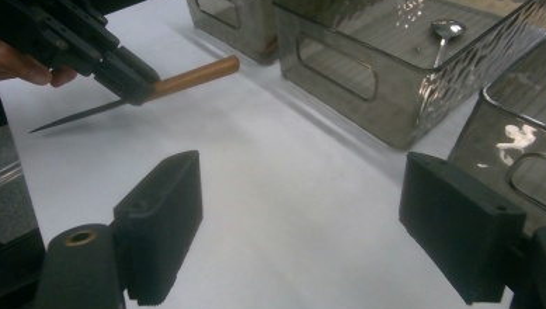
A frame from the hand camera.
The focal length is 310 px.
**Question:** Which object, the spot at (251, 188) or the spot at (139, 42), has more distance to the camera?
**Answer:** The spot at (139, 42)

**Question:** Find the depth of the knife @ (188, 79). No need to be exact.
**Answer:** 25 cm

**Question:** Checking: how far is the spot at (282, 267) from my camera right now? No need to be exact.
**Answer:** 19 cm

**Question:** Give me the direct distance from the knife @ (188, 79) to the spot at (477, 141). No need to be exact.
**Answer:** 21 cm

